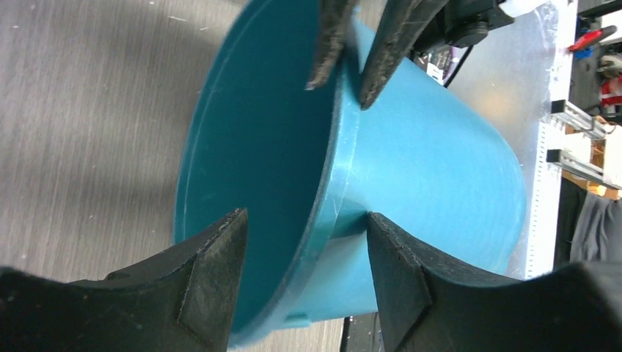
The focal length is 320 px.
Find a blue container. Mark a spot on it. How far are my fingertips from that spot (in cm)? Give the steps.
Where the fingertips would meet: pixel (305, 216), depth ≈ 14.9 cm
Blue container: pixel (294, 157), depth ≈ 25.2 cm
Forward = object depth - fingertip depth = 25.2 - 14.9 = 10.3 cm
Right of the fingertips ≈ -1.0 cm
Down from the fingertips ≈ -3.4 cm
Distance = √(forward² + right² + down²) = √(10.3² + (-1.0)² + (-3.4)²) = 10.9 cm
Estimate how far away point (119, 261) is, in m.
0.289
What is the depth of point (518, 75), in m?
0.644
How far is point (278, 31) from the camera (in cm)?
21.5
